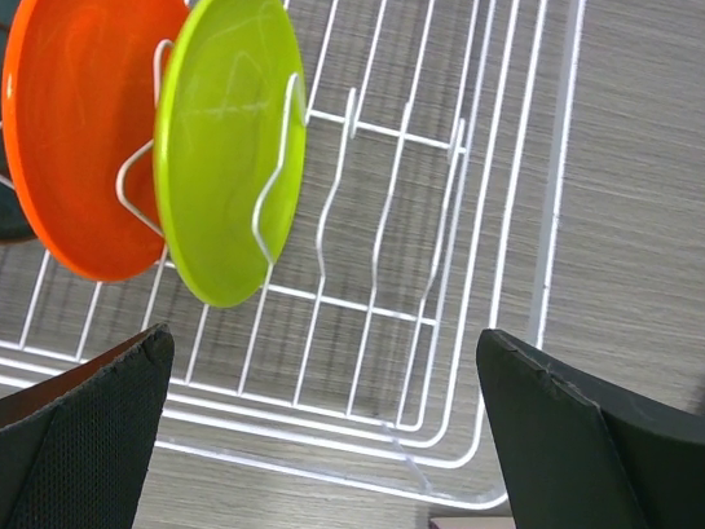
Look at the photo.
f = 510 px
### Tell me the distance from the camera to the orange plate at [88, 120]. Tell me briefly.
I'd estimate 222 millimeters.

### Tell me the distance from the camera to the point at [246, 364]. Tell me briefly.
I'd estimate 297 millimeters.

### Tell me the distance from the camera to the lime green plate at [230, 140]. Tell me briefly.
I'd estimate 233 millimeters.

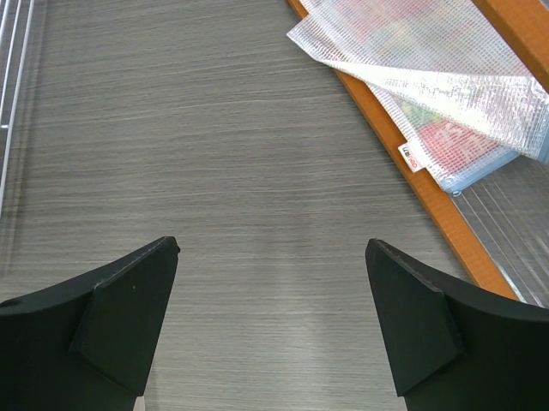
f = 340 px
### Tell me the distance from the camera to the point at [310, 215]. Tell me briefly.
I'd estimate 326 millimeters.

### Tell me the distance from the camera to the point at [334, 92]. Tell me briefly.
I'd estimate 340 millimeters.

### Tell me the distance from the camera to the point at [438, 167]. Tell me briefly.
I'd estimate 276 millimeters.

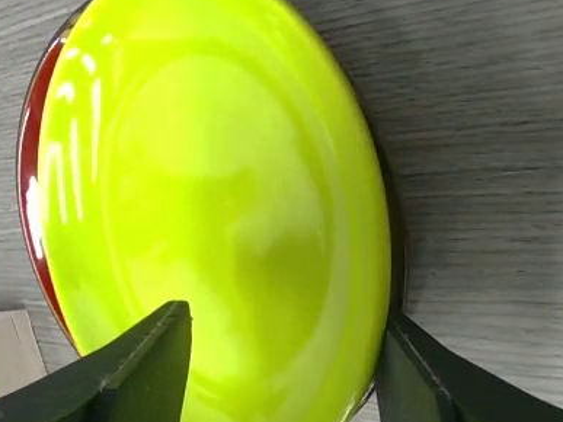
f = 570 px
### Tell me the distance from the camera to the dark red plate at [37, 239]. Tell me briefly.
I'd estimate 208 millimeters.

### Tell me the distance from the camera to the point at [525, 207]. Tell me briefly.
I'd estimate 147 millimeters.

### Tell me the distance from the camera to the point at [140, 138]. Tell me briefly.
I'd estimate 176 millimeters.

